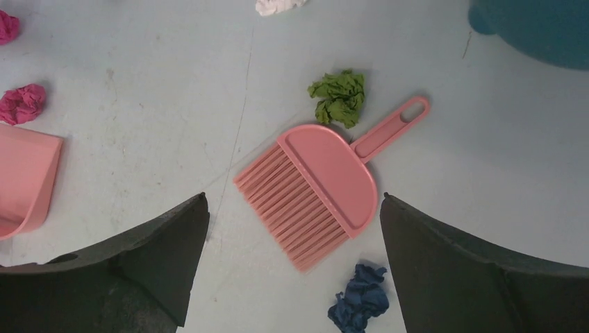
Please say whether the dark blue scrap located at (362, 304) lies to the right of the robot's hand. yes
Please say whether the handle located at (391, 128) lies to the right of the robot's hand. yes
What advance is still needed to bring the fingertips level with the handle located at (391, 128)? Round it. The remaining forward travel before the fingers are even with the handle located at (391, 128) is 5 in.
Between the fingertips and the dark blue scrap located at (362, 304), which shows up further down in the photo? The dark blue scrap located at (362, 304) is further down in the photo.
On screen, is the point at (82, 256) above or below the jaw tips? In the picture, the point at (82, 256) is below the jaw tips.
